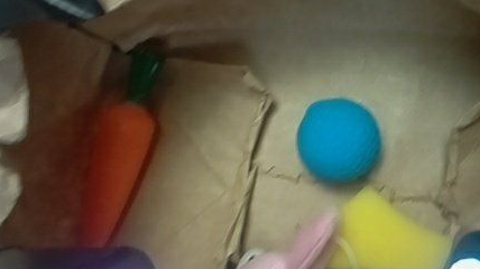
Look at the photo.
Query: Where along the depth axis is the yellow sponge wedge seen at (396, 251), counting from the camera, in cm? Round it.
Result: 17 centimetres
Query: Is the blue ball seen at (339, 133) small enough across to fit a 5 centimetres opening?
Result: yes
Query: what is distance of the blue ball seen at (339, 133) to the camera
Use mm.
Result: 173 millimetres
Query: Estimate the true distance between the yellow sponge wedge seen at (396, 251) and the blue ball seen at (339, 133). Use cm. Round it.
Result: 6 centimetres
